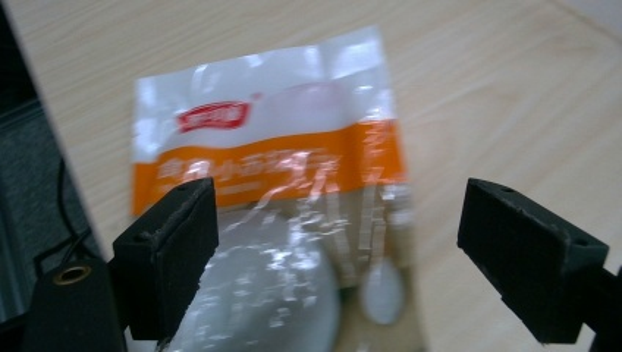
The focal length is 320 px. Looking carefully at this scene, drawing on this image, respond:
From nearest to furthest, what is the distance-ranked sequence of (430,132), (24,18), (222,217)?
(222,217) → (430,132) → (24,18)

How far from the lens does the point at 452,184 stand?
7.50 inches

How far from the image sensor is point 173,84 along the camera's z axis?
200mm

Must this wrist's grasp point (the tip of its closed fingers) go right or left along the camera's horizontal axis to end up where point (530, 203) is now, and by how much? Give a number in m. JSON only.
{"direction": "right", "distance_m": 0.045}

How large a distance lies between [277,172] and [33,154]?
1.04 metres

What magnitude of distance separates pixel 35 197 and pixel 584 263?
109.2 cm

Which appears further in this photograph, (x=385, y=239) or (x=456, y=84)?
(x=456, y=84)

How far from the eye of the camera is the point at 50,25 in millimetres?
259

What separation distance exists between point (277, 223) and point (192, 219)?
0.08 meters

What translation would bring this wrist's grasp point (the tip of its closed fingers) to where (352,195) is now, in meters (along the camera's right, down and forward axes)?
(0.011, 0.002, 0.045)

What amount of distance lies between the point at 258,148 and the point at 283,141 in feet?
0.05

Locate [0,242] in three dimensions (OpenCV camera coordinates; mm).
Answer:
(-772, 165, 788)

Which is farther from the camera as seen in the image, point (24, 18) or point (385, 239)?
point (24, 18)

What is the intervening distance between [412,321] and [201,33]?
0.814 feet

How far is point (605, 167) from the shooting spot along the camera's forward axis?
0.19 m

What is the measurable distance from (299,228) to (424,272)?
74mm

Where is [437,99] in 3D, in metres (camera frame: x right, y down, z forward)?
(0.086, -0.053, 0.216)

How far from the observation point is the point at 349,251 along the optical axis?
148 millimetres

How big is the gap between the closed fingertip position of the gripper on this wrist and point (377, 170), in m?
0.06

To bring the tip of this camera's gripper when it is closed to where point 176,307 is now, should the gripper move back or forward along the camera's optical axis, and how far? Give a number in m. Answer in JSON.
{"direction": "back", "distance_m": 0.043}

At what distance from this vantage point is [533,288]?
0.07 m

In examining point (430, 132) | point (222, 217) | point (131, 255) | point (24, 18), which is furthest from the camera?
point (24, 18)

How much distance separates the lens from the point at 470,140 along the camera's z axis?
0.20 m

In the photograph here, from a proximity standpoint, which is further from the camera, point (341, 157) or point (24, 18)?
point (24, 18)

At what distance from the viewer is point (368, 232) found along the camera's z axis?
15.2 centimetres

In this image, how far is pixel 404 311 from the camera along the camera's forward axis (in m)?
0.16

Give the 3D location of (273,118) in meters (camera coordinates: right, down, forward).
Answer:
(-0.022, -0.034, 0.188)
